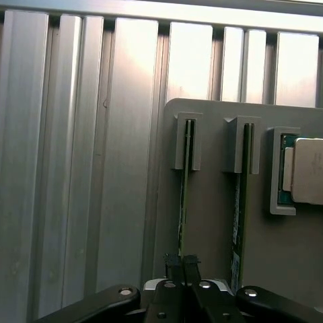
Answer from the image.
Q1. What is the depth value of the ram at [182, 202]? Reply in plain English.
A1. 17.2 cm, roughly.

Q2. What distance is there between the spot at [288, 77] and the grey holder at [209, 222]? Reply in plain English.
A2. Somewhere around 12.1 cm.

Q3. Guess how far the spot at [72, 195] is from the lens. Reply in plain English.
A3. Maybe 18.9 cm.

